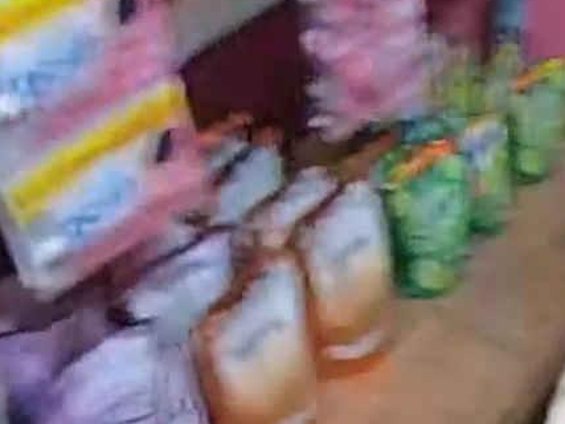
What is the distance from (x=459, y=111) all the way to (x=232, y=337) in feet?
1.341

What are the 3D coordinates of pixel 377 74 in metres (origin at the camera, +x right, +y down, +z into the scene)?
(0.078, -0.112, 0.813)

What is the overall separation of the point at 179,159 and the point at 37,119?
0.116m

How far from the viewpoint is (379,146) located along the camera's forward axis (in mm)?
959

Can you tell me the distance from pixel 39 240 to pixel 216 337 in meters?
0.203

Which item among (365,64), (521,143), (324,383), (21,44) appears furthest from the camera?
(521,143)

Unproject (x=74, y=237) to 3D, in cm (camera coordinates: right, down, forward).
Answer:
(-12.6, 1.6, 62.7)

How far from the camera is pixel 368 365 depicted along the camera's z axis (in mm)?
897

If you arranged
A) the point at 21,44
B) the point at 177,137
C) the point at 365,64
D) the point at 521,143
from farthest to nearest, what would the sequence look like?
the point at 521,143 > the point at 365,64 > the point at 177,137 > the point at 21,44

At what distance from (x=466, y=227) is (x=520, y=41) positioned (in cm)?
25.8

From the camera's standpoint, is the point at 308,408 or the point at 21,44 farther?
the point at 308,408

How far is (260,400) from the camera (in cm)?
81.7

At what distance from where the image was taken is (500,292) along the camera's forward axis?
0.905 m

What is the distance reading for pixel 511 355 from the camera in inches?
35.09

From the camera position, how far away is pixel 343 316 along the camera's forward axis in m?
0.873

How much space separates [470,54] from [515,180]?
16.0 cm

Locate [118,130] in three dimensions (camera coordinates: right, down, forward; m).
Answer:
(-0.099, -0.050, 0.621)

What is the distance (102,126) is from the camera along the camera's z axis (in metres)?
0.611

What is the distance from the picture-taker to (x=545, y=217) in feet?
3.341

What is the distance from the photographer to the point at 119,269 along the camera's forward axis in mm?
835

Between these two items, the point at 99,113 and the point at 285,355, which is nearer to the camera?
the point at 99,113

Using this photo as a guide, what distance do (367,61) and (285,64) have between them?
0.138 meters

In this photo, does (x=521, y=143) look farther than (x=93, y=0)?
Yes
